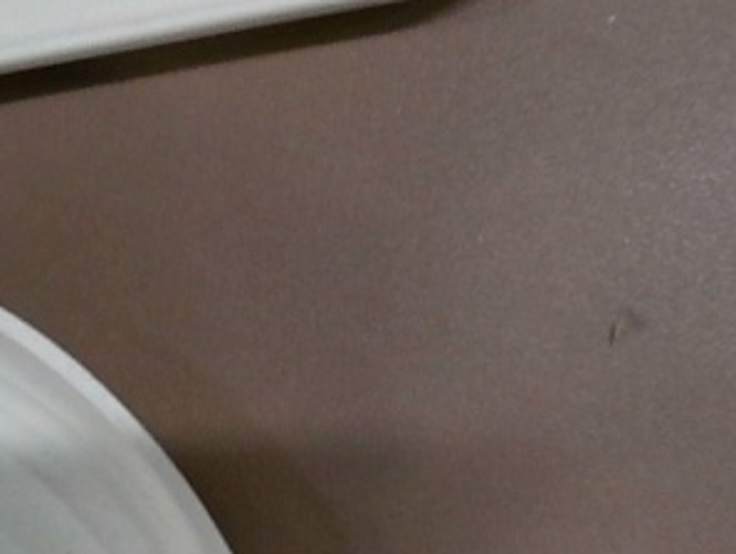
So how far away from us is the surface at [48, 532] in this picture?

~0.165 m

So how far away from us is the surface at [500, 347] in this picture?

~0.164 m

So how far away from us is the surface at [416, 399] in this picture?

~0.165 m

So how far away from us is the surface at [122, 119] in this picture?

~0.175 m

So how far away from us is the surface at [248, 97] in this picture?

~0.172 m

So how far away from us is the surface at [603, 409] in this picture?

~0.161 m

